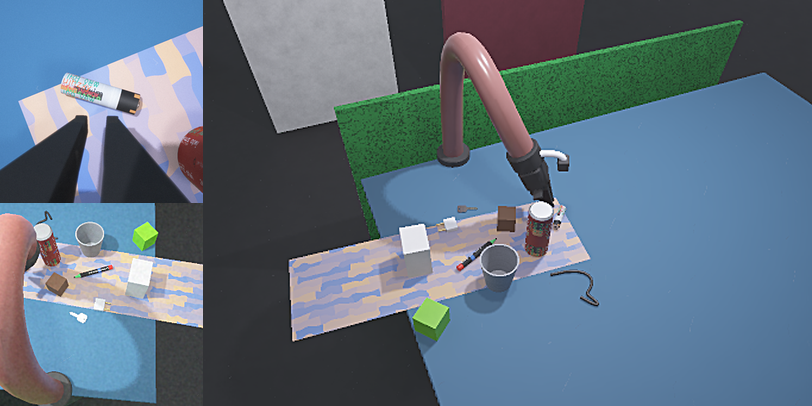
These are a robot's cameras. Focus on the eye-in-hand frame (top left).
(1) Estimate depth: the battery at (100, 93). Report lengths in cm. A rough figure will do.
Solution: 16 cm
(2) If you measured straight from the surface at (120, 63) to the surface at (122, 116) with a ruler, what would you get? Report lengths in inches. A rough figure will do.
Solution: 2 in
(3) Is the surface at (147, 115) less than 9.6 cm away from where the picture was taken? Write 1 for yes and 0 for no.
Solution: 0
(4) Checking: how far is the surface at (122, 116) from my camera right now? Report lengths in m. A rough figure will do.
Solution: 0.18 m
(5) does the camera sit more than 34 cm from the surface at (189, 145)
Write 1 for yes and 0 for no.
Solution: 0
